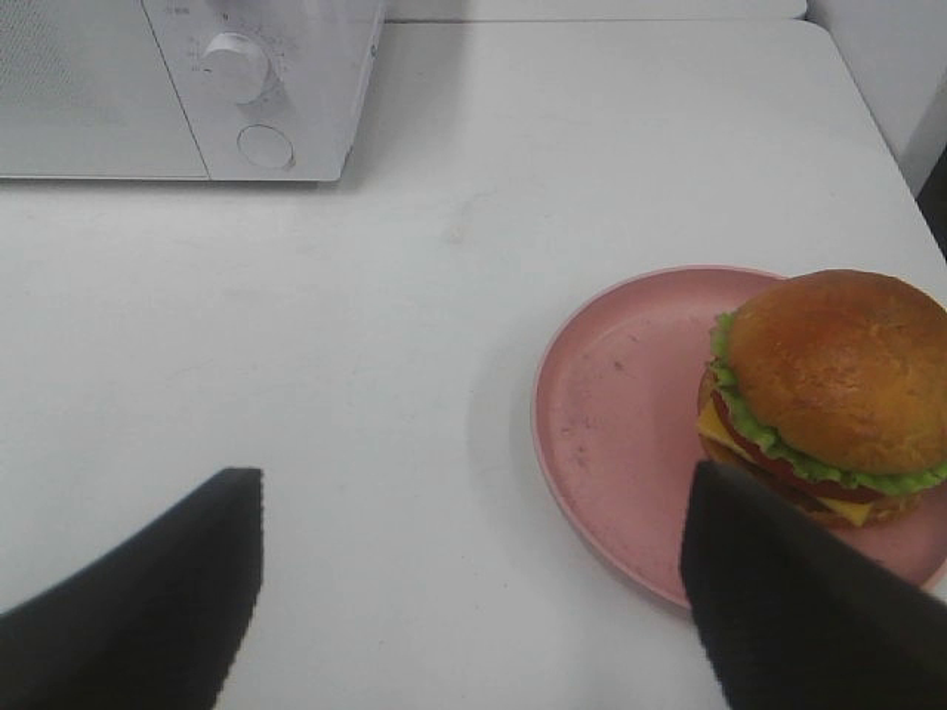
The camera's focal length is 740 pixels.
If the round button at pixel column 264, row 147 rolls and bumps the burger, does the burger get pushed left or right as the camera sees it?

right

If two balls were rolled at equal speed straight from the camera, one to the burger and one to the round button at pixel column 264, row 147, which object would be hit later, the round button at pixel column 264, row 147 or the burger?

the round button

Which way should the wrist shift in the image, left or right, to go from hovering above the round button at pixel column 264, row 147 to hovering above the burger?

right

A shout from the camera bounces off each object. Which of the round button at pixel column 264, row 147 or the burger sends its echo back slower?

the round button

